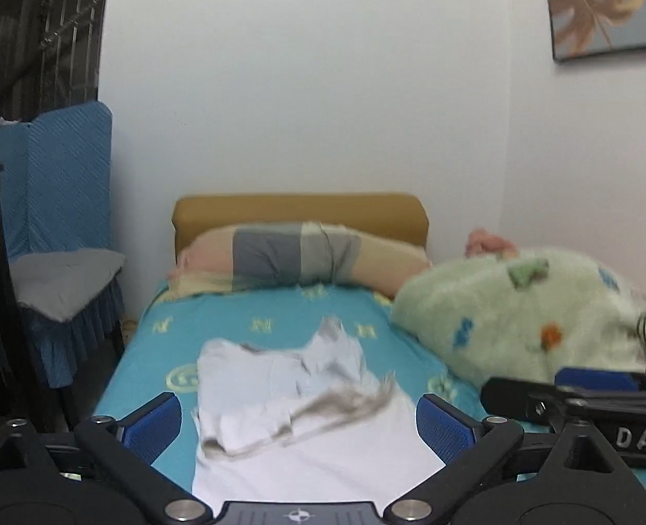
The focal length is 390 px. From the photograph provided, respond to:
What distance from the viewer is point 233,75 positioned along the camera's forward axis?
3.814 feet

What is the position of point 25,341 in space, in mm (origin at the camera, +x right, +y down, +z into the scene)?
(-729, 173, 718)

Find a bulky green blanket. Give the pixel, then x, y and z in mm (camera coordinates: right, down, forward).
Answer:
(529, 316), at (311, 74, 514)

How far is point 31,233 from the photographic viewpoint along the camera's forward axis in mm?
1062

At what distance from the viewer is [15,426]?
2.72 inches

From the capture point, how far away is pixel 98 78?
112.8 cm

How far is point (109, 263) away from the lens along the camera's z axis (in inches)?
39.08

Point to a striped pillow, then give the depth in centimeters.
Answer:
[296, 255], 90.6 centimeters

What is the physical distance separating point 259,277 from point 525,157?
973 millimetres

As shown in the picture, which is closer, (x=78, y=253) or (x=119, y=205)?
(x=78, y=253)

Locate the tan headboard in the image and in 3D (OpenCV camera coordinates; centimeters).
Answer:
[301,208], at (-6.5, -16.7, 117.5)

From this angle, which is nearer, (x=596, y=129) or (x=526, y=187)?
(x=596, y=129)

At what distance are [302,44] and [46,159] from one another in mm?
944

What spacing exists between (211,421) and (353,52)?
119.9cm

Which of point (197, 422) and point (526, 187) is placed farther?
point (526, 187)

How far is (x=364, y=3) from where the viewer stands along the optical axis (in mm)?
1118

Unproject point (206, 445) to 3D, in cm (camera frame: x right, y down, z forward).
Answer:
(-12.7, 19.8, 37.1)

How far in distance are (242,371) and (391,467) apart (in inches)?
9.84

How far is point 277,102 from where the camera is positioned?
1.195m

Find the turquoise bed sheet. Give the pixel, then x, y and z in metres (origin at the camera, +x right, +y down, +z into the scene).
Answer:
(254, 319), at (-0.134, 0.111, 0.742)

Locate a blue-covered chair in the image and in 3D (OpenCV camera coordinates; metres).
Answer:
(58, 255), at (-0.799, -0.043, 0.969)

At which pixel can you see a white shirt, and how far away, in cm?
[296,410], 41.5 cm

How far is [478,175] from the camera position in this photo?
1.275 metres
